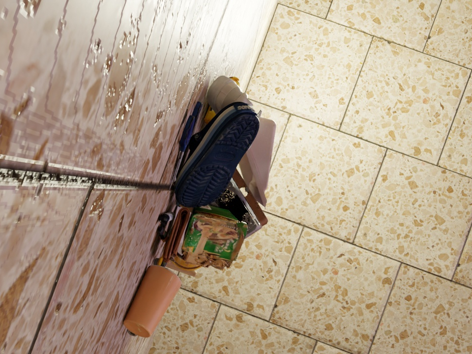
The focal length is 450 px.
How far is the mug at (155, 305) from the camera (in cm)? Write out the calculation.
Endpoints: (168, 268), (135, 335)
Physical size ≈ 14.5 cm
Size in pixels = √((168 − 135)² + (335 − 268)²) = 75 px
Depth = focal length × physical size / size in pixels = 450 × 14.5 / 75 = 87.0 cm
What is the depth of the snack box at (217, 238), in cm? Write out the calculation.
Endpoints: (183, 237), (245, 237)
Physical size ≈ 12.8 cm
Size in pixels = 245 − 183 = 62 px
Depth = focal length × physical size / size in pixels = 450 × 12.8 / 62 = 92.9 cm
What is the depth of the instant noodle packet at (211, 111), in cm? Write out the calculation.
Endpoints: (238, 77), (203, 122)
Physical size ≈ 12.4 cm
Size in pixels = √((238 − 203)² + (122 − 77)²) = 57 px
Depth = focal length × physical size / size in pixels = 450 × 12.4 / 57 = 97.9 cm
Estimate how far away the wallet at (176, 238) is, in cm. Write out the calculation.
Endpoints: (185, 207), (166, 263)
Physical size ≈ 12.1 cm
Size in pixels = √((185 − 166)² + (263 − 207)²) = 59 px
Depth = focal length × physical size / size in pixels = 450 × 12.1 / 59 = 92.3 cm
